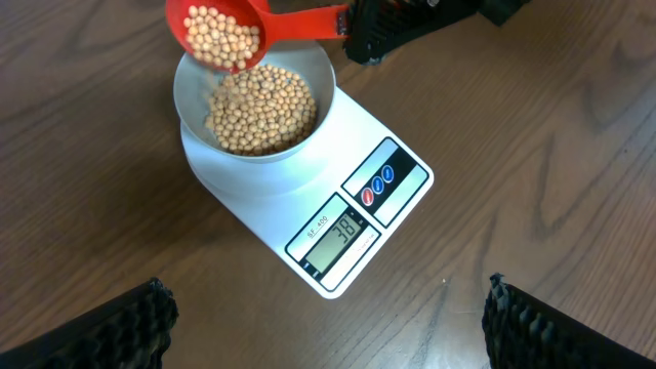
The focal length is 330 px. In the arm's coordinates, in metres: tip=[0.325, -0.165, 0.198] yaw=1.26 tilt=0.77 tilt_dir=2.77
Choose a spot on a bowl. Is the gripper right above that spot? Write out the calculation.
Bowl: pixel (320, 83)
Where the gripper would land: (313, 294)
Offset right in the image ~ 0.000 m
Offset up in the image ~ 0.169 m
Image right, in the arm's axes = (cos(yaw), sin(yaw)) = (cos(1.26), sin(1.26)) = (0.306, 0.952)
Image up, in the arm's axes = (-sin(yaw), cos(yaw)) = (-0.952, 0.306)
Move = offset right * image right + offset up * image up = 0.000 * (0.306, 0.952) + 0.169 * (-0.952, 0.306) = (-0.161, 0.052) m
Goal = tip + move = (0.325, -0.165) + (-0.161, 0.052) = (0.164, -0.113) m
Distance to move = sqrt((-0.161)**2 + 0.052**2) = 0.169 m
Lined up (within 0.02 m)? 0.169 >= 0.02, so no
